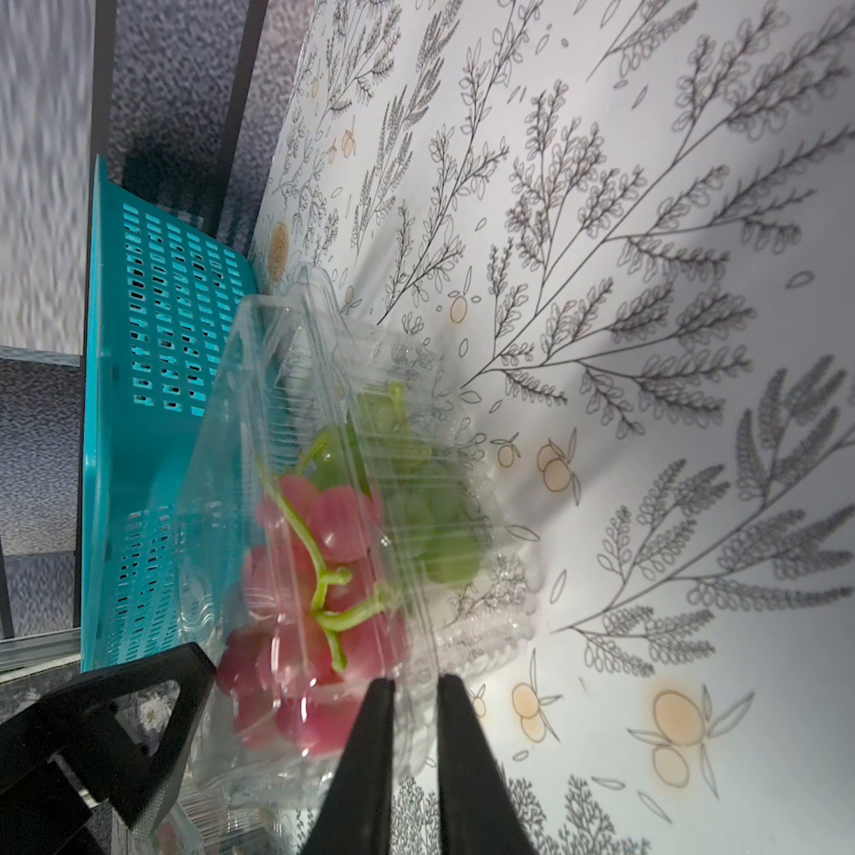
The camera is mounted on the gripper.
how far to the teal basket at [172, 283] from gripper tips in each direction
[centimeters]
left: 14.5, up: 3.4, forward: 23.0
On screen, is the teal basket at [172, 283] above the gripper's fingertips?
yes
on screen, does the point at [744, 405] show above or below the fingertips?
above
